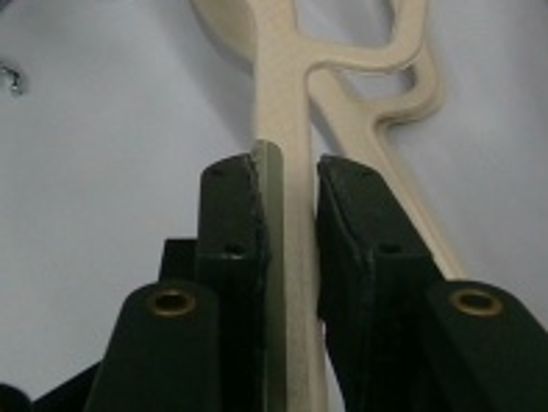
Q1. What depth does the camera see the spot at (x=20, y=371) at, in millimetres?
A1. About 164 millimetres.

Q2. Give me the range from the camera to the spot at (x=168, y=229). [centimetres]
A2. The spot at (x=168, y=229) sits about 17.7 centimetres away.

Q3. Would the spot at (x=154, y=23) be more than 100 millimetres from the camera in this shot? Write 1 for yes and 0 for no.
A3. 1

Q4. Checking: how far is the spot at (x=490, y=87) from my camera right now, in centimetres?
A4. I'd say 18.5 centimetres.

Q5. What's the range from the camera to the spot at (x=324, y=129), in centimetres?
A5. Close to 18.5 centimetres.

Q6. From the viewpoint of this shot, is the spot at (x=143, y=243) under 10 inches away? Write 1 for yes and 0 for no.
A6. 1

